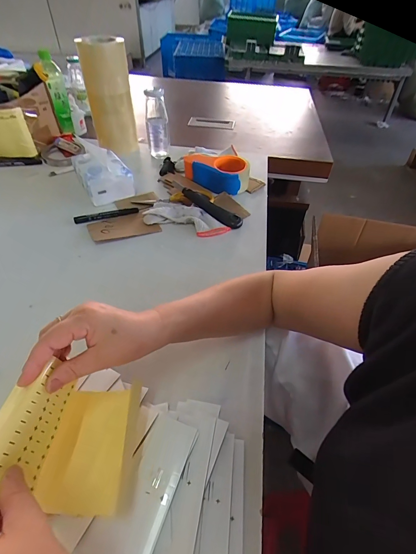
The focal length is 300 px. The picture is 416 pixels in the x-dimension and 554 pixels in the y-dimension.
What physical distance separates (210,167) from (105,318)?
0.520m

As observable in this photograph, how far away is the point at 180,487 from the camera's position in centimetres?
30.2

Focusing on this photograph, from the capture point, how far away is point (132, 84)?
4.425ft

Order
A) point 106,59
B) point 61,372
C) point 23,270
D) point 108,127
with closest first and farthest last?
point 61,372 → point 23,270 → point 106,59 → point 108,127

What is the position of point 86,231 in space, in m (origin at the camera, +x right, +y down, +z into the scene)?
(-0.244, -0.091, 0.616)

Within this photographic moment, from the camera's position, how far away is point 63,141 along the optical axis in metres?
0.847

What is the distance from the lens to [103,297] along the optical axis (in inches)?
21.68

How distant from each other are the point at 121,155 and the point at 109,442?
2.587 ft

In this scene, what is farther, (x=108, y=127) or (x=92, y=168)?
(x=108, y=127)

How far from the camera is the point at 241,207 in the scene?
673 mm

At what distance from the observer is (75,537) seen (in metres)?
0.278

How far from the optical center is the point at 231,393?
15.44 inches

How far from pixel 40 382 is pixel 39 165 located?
710 mm

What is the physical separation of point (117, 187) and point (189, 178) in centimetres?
17.6

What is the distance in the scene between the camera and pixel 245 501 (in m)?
0.311

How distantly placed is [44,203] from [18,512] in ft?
2.068

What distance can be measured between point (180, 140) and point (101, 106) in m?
0.292

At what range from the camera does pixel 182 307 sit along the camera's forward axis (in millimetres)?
350

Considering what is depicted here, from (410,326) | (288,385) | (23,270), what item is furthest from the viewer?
(23,270)

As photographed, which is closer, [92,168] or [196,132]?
[92,168]

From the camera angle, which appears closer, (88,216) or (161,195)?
(88,216)

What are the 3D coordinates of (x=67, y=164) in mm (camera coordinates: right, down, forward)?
(-372, -297, 815)

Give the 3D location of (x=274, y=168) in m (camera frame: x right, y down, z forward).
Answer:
(0.200, -0.327, 0.921)
